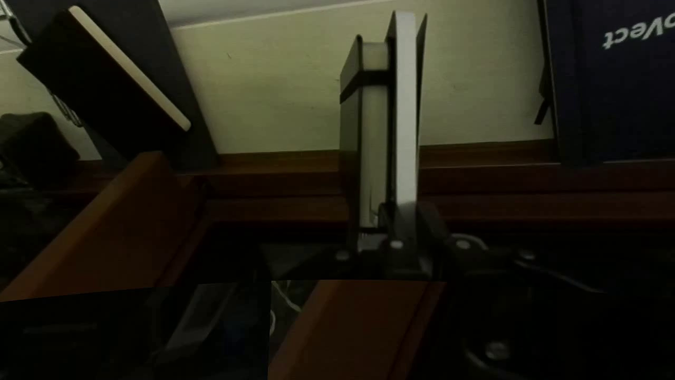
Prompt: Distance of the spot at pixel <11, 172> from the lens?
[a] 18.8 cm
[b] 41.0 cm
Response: b

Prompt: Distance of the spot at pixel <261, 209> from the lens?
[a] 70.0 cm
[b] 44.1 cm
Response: b

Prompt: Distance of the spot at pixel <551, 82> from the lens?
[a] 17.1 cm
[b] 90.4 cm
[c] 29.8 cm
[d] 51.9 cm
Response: c

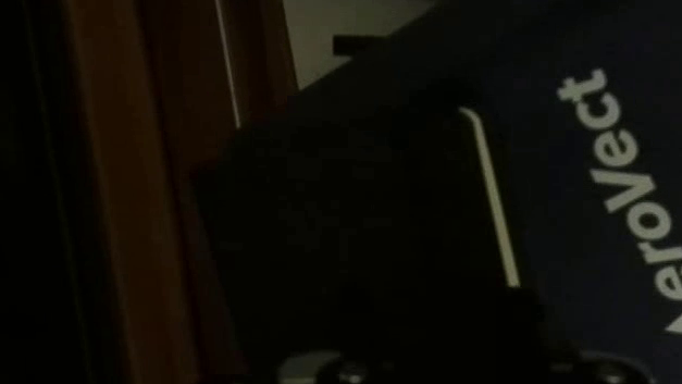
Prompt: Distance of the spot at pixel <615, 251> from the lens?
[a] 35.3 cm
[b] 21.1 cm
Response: b

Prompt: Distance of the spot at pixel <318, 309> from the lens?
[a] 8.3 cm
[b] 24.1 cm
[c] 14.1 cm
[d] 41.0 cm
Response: b

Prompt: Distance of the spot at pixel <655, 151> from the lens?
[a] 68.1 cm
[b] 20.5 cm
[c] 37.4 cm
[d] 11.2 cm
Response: b

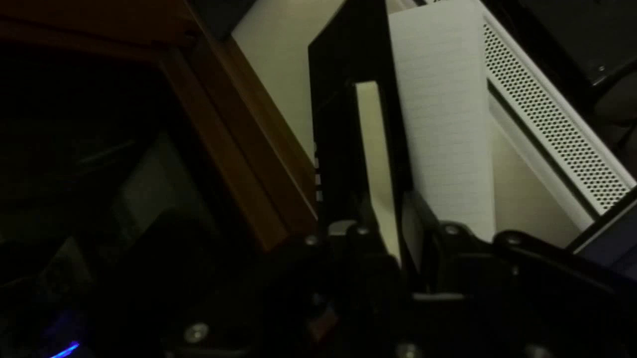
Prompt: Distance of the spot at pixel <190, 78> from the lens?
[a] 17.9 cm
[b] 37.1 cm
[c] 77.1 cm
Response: b

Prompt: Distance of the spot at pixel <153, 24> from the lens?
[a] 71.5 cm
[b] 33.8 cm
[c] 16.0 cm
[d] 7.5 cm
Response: b

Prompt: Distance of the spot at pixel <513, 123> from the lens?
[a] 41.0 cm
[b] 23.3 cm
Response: a

